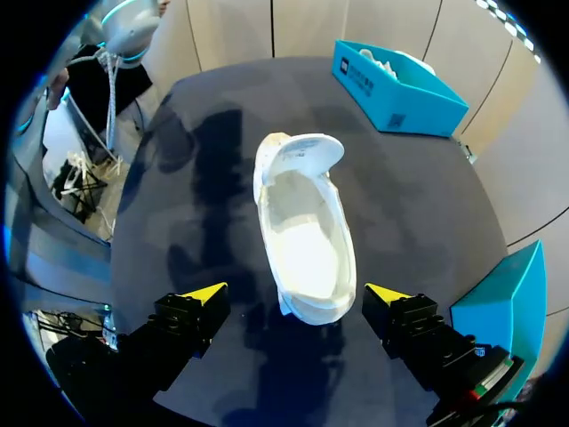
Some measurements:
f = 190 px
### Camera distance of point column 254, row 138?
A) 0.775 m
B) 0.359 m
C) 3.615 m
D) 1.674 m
B

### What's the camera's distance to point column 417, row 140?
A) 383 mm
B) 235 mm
A

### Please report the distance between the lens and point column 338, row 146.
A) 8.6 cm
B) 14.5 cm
B

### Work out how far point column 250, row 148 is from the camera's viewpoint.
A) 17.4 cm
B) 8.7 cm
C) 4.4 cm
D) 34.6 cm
D

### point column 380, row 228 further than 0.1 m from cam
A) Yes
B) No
A

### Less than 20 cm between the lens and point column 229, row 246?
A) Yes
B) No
B

